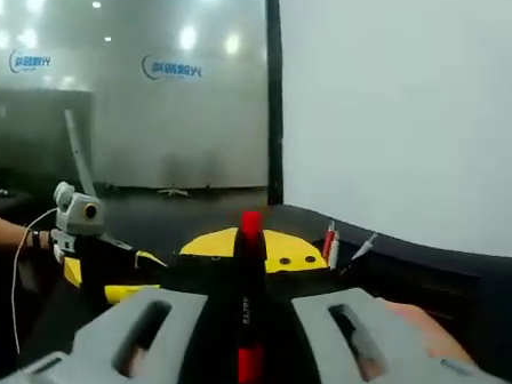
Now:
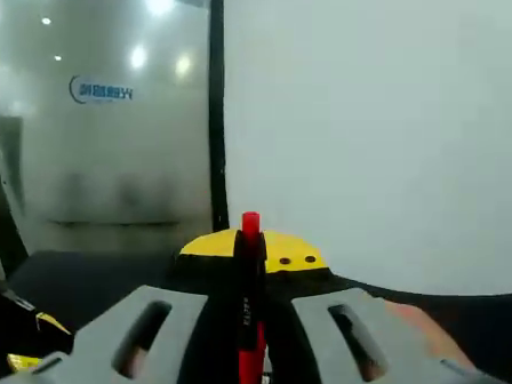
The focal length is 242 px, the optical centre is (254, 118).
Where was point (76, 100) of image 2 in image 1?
[148, 76]
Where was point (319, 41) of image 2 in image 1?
[368, 31]
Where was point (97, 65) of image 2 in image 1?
[166, 48]
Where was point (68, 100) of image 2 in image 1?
[141, 76]
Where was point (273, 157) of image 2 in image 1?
[328, 127]
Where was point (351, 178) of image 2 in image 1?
[392, 145]
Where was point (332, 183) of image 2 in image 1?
[376, 149]
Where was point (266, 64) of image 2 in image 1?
[322, 48]
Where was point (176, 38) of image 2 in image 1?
[237, 22]
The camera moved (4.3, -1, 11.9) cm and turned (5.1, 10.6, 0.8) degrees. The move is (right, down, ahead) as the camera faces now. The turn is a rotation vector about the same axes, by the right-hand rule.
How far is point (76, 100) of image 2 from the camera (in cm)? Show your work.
Same point in image 1: (148, 76)
Lens distortion: too large to triangulate
Depth by eye ≈ 65.9 cm
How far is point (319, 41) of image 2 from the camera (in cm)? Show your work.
Same point in image 1: (368, 31)
Lens distortion: too large to triangulate
Depth by eye ≈ 53.1 cm
